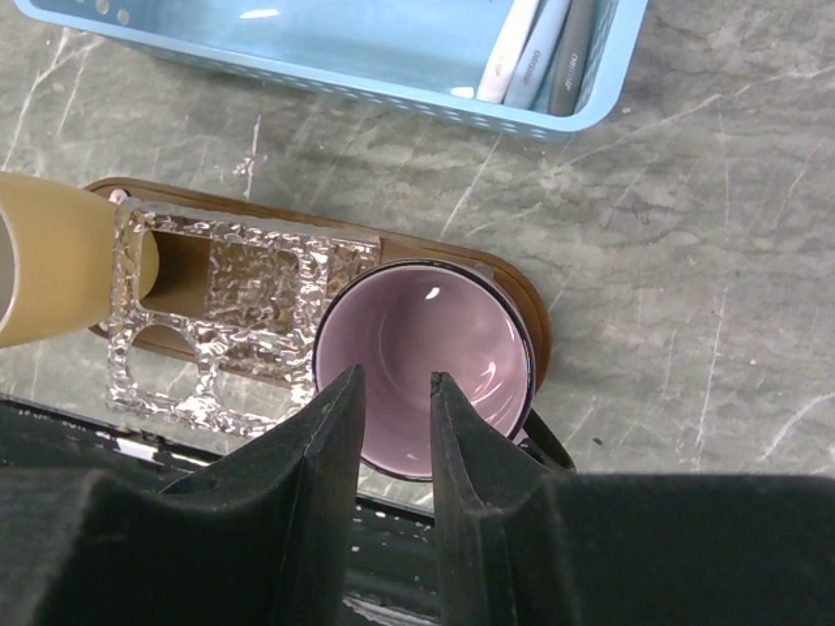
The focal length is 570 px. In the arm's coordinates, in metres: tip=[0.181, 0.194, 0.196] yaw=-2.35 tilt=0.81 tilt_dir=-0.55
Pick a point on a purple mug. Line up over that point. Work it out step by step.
Purple mug: at (423, 318)
Going straight down, the gripper lands at: (473, 320)
Gap right in the image ≈ -0.026 m
Gap up in the image ≈ 0.001 m
Image right, in the arm's axes = (cos(yaw), sin(yaw)) = (cos(-2.35), sin(-2.35)) = (-0.703, -0.711)
Image up, in the arm's axes = (-sin(yaw), cos(yaw)) = (0.711, -0.703)
Move = gap right × image right + gap up × image up = -0.026 × (-0.703, -0.711) + 0.001 × (0.711, -0.703) = (0.019, 0.018) m
New position = tip + move = (0.181, 0.194) + (0.019, 0.018) = (0.200, 0.212) m
Length of the move = √(0.019² + 0.018²) = 0.026 m
Lined up before moving (within 0.02 m)? 0.026 ≥ 0.02, so no
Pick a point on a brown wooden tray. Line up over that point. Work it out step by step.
Brown wooden tray: at (403, 244)
Going straight down, the gripper lands at: (473, 320)
Gap right in the image ≈ -0.039 m
Gap up in the image ≈ 0.041 m
Image right, in the arm's axes = (cos(yaw), sin(yaw)) = (cos(-2.35), sin(-2.35)) = (-0.703, -0.711)
Image up, in the arm's axes = (-sin(yaw), cos(yaw)) = (0.711, -0.703)
Move = gap right × image right + gap up × image up = -0.039 × (-0.703, -0.711) + 0.041 × (0.711, -0.703) = (0.057, -0.001) m
New position = tip + move = (0.181, 0.194) + (0.057, -0.001) = (0.238, 0.193) m
Length of the move = √(0.057² + (-0.001)²) = 0.057 m
Lined up before moving (within 0.02 m)? 0.057 ≥ 0.02, so no
